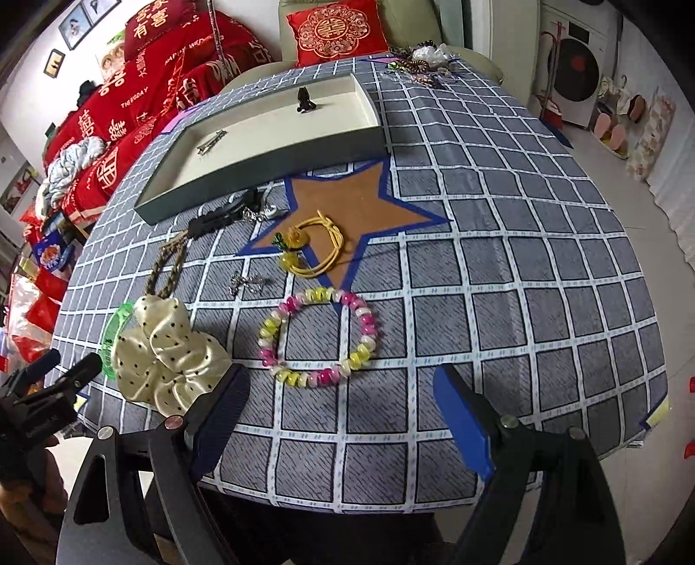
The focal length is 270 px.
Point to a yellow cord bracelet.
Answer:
(314, 250)

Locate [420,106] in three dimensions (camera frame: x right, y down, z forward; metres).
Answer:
(0.103, -0.246, 0.270)

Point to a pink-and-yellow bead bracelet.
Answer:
(319, 339)

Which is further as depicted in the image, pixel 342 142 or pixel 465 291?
pixel 342 142

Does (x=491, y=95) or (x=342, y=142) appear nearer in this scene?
(x=342, y=142)

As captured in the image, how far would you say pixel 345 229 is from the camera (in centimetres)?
19.6

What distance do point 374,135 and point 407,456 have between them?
0.244 metres

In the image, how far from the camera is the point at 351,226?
19.6 cm

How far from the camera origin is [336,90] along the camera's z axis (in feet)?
1.041

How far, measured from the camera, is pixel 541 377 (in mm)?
123

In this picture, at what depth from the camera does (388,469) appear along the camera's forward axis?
0.397 ft

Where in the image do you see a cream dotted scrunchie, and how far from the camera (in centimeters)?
[165, 352], 13.3 centimeters

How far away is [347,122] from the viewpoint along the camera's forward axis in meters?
0.272

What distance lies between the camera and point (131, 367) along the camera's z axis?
0.135m

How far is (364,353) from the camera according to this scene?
14.6cm

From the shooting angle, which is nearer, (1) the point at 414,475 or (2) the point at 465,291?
(1) the point at 414,475

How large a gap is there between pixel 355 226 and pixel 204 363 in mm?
141

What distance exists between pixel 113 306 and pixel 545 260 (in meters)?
0.415

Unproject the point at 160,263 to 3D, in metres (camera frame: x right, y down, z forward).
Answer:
(-0.180, -0.034, 0.223)

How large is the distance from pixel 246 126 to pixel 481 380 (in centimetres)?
42.3
